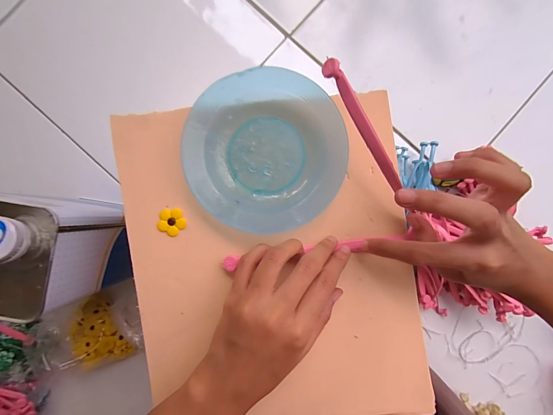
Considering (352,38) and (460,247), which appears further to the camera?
(352,38)

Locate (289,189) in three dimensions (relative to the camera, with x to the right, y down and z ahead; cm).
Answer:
(1.1, -1.6, 23.7)

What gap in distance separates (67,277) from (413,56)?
0.609 metres

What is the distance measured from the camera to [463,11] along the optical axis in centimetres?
48.3

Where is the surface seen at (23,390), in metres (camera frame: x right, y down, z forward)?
(-0.378, 0.273, 0.407)

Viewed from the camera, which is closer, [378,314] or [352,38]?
[378,314]

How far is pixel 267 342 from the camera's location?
0.182 metres

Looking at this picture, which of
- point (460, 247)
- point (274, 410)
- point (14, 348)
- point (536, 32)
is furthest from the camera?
point (536, 32)

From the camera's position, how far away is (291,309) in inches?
7.37

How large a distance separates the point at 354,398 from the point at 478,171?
20.7 centimetres

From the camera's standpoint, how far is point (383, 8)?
0.490 meters

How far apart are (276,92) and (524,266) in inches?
8.97

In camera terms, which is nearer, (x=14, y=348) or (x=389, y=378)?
(x=389, y=378)

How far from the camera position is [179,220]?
23.8 cm

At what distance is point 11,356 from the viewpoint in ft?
1.368

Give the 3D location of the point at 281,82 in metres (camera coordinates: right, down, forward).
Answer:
(0.004, -0.102, 0.222)

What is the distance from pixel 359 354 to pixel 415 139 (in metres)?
0.392

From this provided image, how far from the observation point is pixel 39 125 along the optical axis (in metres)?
0.470

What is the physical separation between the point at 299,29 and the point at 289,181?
39.0 cm

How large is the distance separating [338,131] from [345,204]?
0.208ft

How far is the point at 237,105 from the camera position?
0.230m

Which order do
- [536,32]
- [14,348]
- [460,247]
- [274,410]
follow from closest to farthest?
[460,247] < [274,410] < [14,348] < [536,32]

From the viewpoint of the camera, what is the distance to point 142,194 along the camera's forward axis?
0.235 meters
